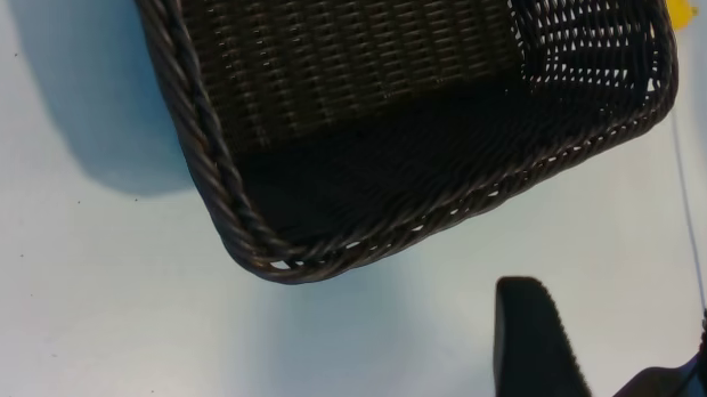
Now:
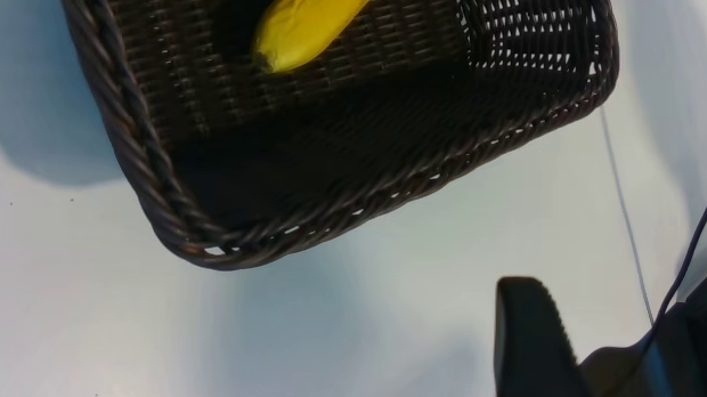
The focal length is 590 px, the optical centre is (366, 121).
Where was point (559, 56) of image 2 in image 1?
[616, 72]
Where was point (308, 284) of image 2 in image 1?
[360, 295]
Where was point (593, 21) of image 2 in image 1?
[652, 37]
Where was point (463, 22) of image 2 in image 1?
[517, 36]
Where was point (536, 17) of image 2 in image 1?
[593, 32]
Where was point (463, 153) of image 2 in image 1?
[521, 170]
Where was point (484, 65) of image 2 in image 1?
[538, 79]
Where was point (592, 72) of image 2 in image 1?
[650, 89]
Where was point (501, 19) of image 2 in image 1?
[556, 34]
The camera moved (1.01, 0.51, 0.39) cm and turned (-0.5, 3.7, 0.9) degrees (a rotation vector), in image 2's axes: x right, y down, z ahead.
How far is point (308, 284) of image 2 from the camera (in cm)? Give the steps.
Same point in image 1: (360, 295)
Lens distortion: small
Without the rotation = (360, 295) rotated by (0.5, -3.7, -0.9) degrees = (325, 290)
Shift in x = 325 − 308 = 17 px
Pixels from centre = 325 − 366 = -41 px
Depth = (focal length × move right − pixels from centre × move ahead) ÷ shift = (590 × 1.01 − (-41) × 0.39) ÷ 17 = (595.9 − (-15.99)) ÷ 17 = 611.89 ÷ 17 = 36.0 cm
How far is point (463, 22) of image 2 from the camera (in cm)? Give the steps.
Same point in image 1: (517, 36)
Lens distortion: small
Without the rotation = (517, 36) rotated by (0.5, -3.7, -0.9) degrees = (476, 30)
Shift in x = 476 − 463 = 13 px
Pixels from centre = 476 − 366 = 110 px
Depth = (focal length × move right − pixels from centre × move ahead) ÷ shift = (590 × 1.01 − 110 × 0.39) ÷ 13 = (595.9 − 42.9) ÷ 13 = 553 ÷ 13 = 42.5 cm
